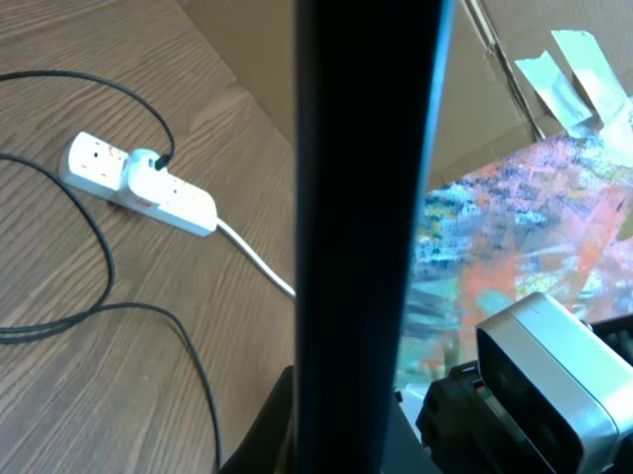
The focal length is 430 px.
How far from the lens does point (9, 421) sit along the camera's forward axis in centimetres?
34.2

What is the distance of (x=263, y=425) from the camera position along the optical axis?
0.212 ft

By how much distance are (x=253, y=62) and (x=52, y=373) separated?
0.67 meters

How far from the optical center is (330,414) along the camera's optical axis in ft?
0.18

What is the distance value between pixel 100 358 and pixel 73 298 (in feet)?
0.22

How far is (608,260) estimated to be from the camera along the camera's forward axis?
1035mm

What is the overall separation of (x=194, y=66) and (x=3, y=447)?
63.2 centimetres

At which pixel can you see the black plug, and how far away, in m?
[161,165], 0.501 m

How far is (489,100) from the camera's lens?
2.751 feet

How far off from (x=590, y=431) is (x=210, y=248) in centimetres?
55.2

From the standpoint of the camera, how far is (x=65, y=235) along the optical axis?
0.44 meters

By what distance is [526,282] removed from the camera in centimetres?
111.1

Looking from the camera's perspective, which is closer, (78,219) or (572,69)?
(78,219)

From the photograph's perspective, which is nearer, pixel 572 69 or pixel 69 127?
pixel 69 127

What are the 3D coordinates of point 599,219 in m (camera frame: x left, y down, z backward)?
(-0.646, -0.041, -0.974)

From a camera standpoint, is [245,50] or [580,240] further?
[580,240]

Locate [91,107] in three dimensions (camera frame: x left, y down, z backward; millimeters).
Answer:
(282, -163, -534)

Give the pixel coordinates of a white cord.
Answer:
[255, 257]

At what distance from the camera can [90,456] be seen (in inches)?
14.91
